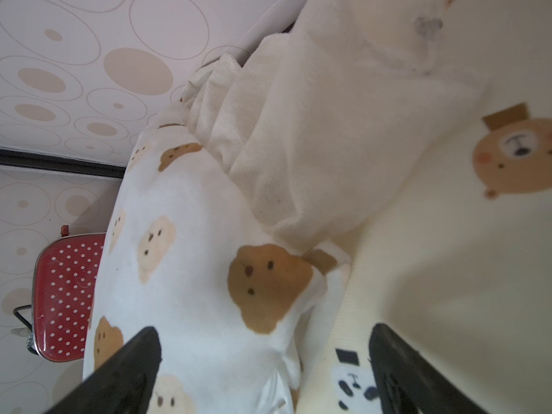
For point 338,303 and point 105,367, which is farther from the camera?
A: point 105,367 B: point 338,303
B
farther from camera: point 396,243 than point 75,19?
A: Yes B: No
B
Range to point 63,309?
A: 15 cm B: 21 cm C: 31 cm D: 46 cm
D
